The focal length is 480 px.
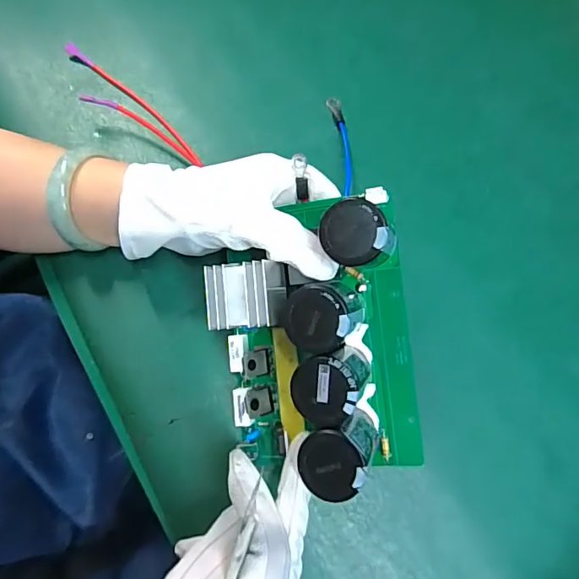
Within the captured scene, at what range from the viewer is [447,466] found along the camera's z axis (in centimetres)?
31.9

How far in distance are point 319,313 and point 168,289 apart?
0.463 feet

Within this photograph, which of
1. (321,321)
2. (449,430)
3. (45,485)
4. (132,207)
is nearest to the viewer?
(321,321)

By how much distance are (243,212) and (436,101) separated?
225 mm

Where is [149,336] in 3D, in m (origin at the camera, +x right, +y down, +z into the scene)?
(-0.096, 0.031, 0.329)

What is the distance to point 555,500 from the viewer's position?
0.314 meters

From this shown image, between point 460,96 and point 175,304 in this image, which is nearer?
point 175,304

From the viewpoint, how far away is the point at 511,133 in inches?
15.48

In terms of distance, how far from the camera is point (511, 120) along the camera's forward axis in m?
0.396

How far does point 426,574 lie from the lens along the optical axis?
30.1cm

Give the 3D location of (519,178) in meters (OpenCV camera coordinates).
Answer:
(0.186, -0.091, 0.380)

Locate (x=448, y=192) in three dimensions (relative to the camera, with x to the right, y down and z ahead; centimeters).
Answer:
(12.6, -7.8, 37.3)

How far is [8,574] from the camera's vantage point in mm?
344

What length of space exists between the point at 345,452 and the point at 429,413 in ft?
0.368

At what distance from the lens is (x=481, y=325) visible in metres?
0.342

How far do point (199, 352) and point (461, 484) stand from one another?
0.190m

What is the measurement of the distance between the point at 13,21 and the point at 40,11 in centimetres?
2.8

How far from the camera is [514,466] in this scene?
0.319 metres

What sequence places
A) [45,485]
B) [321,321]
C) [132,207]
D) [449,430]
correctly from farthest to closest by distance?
[45,485] → [449,430] → [132,207] → [321,321]

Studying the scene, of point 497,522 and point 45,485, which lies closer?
point 497,522

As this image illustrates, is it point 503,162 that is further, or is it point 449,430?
point 503,162

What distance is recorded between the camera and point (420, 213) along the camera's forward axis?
1.194 ft

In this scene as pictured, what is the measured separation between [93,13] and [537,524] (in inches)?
21.61
